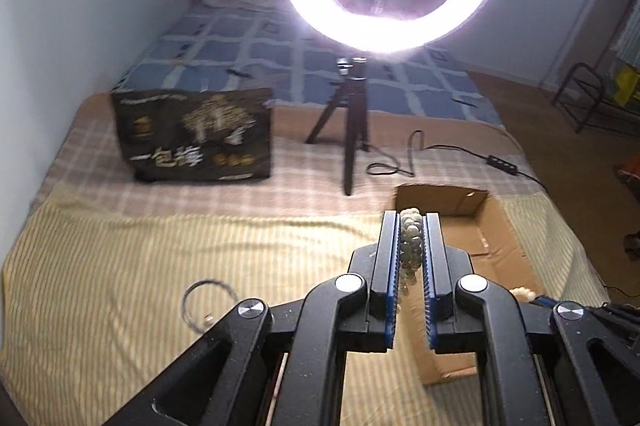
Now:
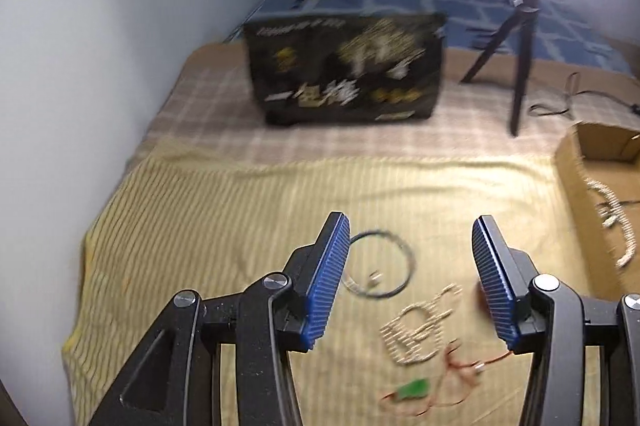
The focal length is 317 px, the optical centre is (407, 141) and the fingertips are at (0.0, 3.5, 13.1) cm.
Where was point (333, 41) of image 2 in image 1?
[178, 112]
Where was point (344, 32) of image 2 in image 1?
[187, 105]
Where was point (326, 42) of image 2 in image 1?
[173, 113]
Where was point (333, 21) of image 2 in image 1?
[177, 95]
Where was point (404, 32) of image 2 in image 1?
[236, 105]
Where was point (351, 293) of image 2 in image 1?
[191, 329]
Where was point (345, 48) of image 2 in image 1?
[188, 119]
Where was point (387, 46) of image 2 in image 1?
[222, 117]
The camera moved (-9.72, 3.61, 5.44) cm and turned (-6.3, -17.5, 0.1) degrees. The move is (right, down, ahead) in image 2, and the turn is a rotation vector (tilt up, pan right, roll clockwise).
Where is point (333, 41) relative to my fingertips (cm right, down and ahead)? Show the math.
Same point in image 1: (178, 112)
Lens distortion: noticeable, but triangulation still works here
Corrected for the turn = (178, 112) rotated by (6.3, 17.5, -0.1) degrees = (300, 83)
Parallax in y = 83 - 41 = 42 px
Pixels from centre = 83 - 141 = -58 px
Depth = (focal length × move down - pixels from centre × move ahead) / parallax = (317 × 3.61 - (-58) × 5.44) / 42 = (1144.37 - (-315.52)) / 42 = 1459.89 / 42 = 34.8 cm
Right of the camera ≈ -8.7 cm
Down from the camera ≈ -11.7 cm
Offset = (right, down, depth) - fingertips = (-8.7, -11.7, 34.8) - (0.0, 3.5, 13.1) = (-8.7, -15.2, 21.7) cm
Would closing now pinch that exact spot? no
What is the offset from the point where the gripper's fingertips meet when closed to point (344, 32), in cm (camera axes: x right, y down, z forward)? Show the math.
Same point in image 1: (187, 105)
Lens distortion: noticeable, but triangulation still works here
Corrected for the turn = (187, 105) rotated by (6.3, 17.5, -0.1) degrees = (306, 77)
Parallax in y = 77 - 32 = 45 px
Pixels from centre = 77 - 141 = -64 px
Depth = (focal length × move down - pixels from centre × move ahead) / parallax = (317 × 3.61 - (-64) × 5.44) / 45 = (1144.37 - (-348.16)) / 45 = 1492.53 / 45 = 33.2 cm
Right of the camera ≈ -7.0 cm
Down from the camera ≈ -12.1 cm
Offset = (right, down, depth) - fingertips = (-7.0, -12.1, 33.2) - (0.0, 3.5, 13.1) = (-7.0, -15.6, 20.1) cm
Would closing now pinch that exact spot? no
